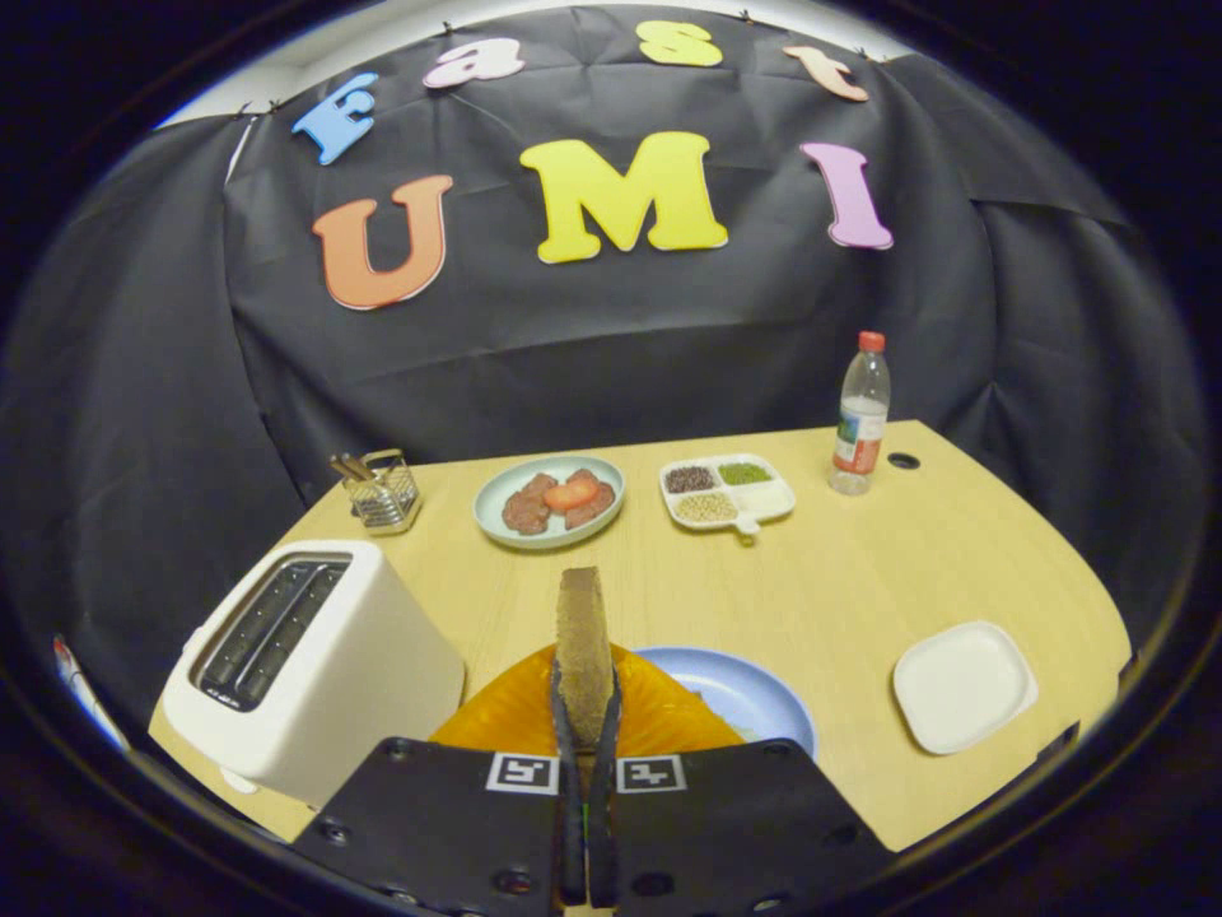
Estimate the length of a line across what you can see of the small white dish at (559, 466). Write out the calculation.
True size ≈ 20.1 cm
Opposite edges: (474, 515), (624, 490)
Apparent size = √((624 - 474)² + (515 - 490)²) = 152 px
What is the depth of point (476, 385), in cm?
75.2
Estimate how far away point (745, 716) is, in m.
0.221
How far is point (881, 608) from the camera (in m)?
0.299
